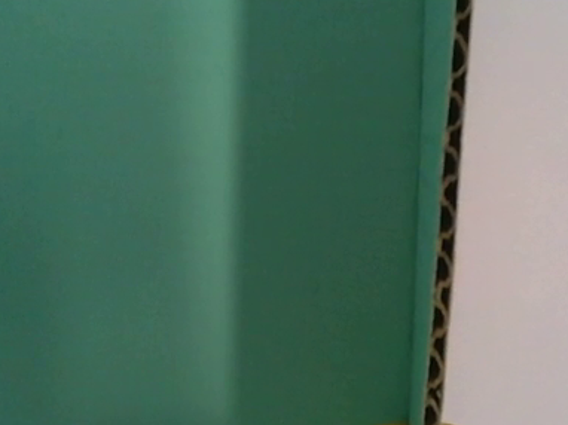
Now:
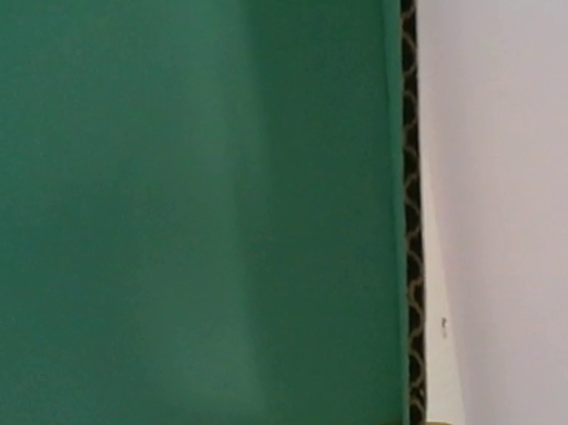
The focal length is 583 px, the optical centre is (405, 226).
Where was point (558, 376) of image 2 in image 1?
out of view
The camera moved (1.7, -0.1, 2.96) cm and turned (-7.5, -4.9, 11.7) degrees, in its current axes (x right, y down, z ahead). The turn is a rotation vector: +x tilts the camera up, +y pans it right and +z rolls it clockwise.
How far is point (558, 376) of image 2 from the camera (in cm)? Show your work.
In image 1: out of view, so can't triangulate
Depth ~ 55.8 cm
